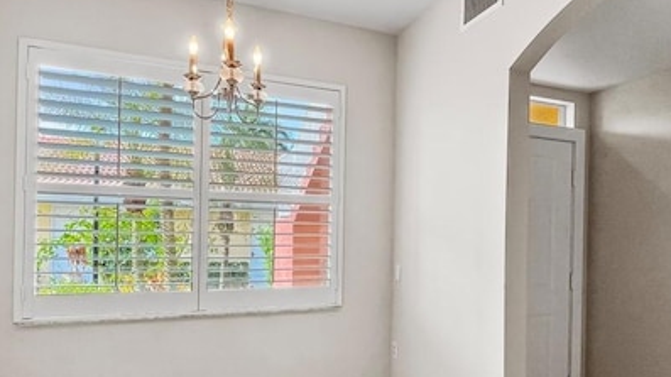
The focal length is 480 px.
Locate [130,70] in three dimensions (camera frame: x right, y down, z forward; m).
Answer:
(-1.13, -0.65, 2.84)

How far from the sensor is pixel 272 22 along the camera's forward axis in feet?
10.4

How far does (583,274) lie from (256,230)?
243 cm

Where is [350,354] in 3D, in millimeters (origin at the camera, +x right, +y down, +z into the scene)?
(106, 1127, 3193)

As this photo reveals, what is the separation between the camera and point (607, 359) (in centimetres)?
329

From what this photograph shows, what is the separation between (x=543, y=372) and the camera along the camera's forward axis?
10.7ft

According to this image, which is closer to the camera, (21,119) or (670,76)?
(21,119)

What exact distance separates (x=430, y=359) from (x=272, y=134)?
1.69 m

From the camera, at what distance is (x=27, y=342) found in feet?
8.41

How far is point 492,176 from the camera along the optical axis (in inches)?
92.5

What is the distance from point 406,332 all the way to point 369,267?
1.64 feet

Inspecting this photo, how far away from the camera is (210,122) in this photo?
299 centimetres

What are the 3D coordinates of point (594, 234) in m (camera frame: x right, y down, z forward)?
(1.95, 0.35, 3.53)

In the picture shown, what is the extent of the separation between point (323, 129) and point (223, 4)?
951 millimetres

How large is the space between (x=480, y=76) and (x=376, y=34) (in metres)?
1.15

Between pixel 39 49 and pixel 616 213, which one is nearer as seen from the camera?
pixel 39 49

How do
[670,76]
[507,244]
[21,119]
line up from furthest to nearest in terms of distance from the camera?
1. [670,76]
2. [21,119]
3. [507,244]

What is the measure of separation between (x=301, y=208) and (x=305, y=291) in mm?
539

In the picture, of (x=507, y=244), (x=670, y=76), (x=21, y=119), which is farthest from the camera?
(x=670, y=76)

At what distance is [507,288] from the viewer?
7.24 feet

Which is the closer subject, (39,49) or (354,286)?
(39,49)

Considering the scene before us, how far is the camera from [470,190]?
2.53m

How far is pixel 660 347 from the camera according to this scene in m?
2.93
